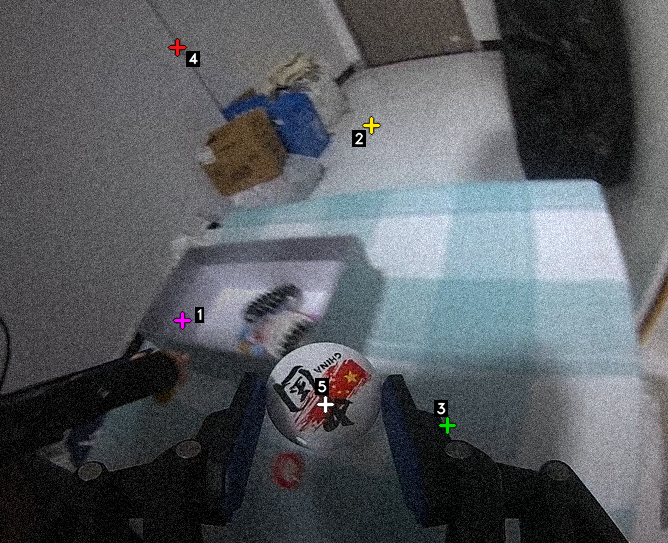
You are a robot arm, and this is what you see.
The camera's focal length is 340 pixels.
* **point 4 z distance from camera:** 1056 millimetres
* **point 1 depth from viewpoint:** 302 millimetres
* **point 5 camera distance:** 114 millimetres
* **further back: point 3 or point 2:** point 2
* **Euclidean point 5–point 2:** 1578 millimetres
